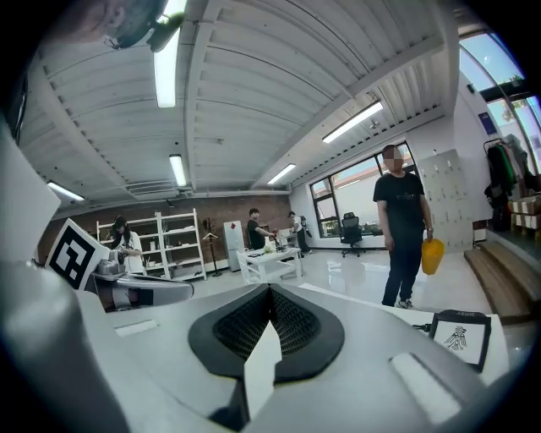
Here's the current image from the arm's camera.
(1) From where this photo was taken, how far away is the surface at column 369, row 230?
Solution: 311 cm
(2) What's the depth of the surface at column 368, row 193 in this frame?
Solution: 309 cm
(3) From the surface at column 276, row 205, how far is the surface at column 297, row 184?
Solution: 119 cm
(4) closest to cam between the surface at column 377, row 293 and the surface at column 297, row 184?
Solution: the surface at column 377, row 293
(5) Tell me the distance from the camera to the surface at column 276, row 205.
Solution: 529 cm
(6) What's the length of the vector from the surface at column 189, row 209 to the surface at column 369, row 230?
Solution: 544 cm
